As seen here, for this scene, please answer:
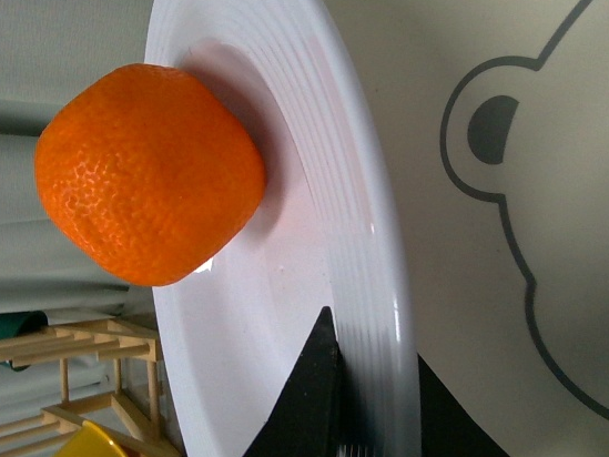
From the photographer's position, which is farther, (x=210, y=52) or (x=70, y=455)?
(x=70, y=455)

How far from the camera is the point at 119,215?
0.400ft

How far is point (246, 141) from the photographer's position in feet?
0.478

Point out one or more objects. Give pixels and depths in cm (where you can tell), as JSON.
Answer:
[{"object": "plate", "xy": [314, 203]}, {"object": "orange", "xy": [149, 175], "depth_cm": 12.2}]

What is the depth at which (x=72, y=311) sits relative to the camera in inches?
21.42

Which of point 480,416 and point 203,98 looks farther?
point 203,98

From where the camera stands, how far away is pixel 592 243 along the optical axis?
0.082 metres

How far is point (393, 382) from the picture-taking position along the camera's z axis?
66 mm

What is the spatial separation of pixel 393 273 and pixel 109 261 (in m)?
0.098

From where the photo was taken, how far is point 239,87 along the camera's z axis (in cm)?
14.8

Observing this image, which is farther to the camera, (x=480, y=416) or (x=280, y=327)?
(x=280, y=327)

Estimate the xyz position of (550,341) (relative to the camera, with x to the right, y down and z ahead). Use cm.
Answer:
(5.1, 2.3, 9.1)

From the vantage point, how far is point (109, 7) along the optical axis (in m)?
0.243

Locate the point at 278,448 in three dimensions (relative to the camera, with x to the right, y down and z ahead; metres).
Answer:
(-0.004, 0.031, 0.062)

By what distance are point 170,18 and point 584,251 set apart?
151 millimetres

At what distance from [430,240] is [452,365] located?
3.3 centimetres

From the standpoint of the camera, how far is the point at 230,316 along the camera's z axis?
20.8cm

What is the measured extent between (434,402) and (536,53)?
0.071 metres
